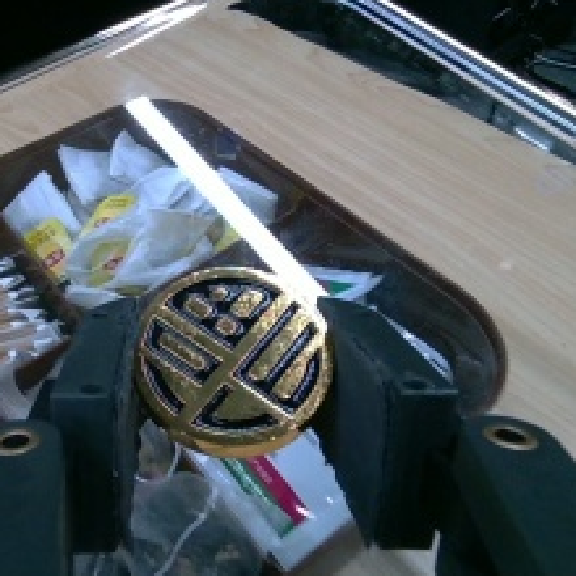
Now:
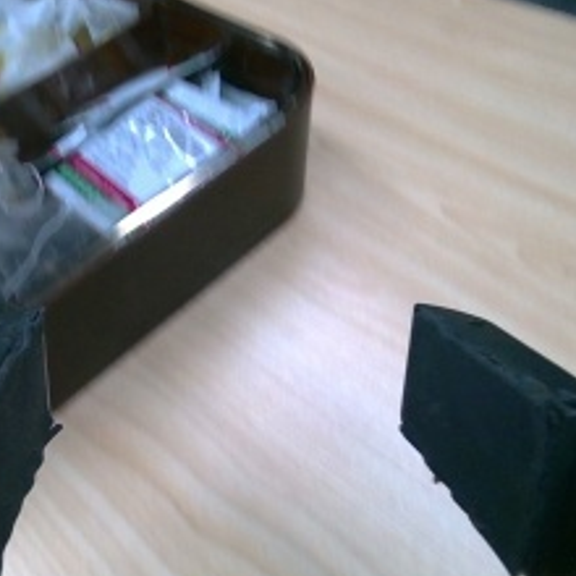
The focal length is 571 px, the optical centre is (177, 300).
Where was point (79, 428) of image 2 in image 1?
out of view
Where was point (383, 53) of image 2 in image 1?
[538, 263]
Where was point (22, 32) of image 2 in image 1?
[151, 214]
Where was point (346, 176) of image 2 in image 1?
hidden
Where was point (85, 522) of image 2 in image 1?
out of view
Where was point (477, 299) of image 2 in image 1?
out of view
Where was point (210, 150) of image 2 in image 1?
hidden
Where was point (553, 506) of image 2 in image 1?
on the gripper
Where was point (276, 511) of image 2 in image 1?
out of view
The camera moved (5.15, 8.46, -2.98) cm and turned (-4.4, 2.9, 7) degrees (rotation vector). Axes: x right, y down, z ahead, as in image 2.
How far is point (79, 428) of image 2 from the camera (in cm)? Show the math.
Match in image 1: out of view, so can't triangulate
Estimated depth ≈ 23.0 cm
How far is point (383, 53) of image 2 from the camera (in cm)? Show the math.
Match in image 1: (538, 263)
Lens distortion: small
With the camera's turn undone = (538, 263) rotated by (4.4, -2.9, -7) degrees = (493, 179)
Shift in y = 179 - 53 = 126 px
Pixels from centre = 179 - 300 = -121 px
Depth = (focal length · move down - pixels from centre · move ahead) / shift = (571 · 8.46 - (-121) · (-2.98)) / 126 = (4830.66 - 360.58) / 126 = 4470.08 / 126 = 35.5 cm
